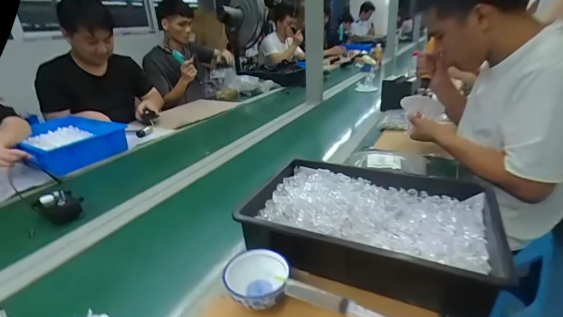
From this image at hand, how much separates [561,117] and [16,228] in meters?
1.242

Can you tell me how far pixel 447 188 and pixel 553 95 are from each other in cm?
29.2

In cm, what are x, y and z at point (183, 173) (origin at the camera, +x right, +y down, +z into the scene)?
(-30.4, 4.6, 95.9)

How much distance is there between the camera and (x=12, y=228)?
0.743m

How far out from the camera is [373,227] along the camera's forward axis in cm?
59.5

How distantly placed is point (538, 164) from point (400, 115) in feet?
1.832

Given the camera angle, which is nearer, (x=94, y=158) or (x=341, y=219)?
(x=341, y=219)

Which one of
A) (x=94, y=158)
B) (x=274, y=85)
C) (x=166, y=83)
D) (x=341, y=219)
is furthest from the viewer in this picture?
(x=274, y=85)

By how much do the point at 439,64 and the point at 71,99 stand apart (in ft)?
5.621

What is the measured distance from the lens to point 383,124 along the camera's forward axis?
114.3cm

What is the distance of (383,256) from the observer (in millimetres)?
427

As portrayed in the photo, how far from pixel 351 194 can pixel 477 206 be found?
228 millimetres

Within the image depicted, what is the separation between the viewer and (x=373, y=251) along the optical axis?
0.435m

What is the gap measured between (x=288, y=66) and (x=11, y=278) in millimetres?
2090

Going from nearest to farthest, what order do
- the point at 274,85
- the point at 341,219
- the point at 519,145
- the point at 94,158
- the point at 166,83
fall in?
the point at 341,219 < the point at 519,145 < the point at 94,158 < the point at 166,83 < the point at 274,85

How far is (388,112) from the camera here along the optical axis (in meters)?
1.248

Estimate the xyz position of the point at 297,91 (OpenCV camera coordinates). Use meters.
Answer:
(0.111, -0.471, 2.158)

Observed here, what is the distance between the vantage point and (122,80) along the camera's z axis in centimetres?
169.8

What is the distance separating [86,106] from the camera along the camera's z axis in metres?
1.670

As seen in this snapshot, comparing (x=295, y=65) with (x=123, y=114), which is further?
(x=295, y=65)

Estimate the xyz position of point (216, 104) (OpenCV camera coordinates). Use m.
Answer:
(-0.396, -0.330, 1.891)

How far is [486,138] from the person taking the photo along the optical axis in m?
0.777

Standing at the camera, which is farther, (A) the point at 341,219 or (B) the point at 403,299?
(A) the point at 341,219
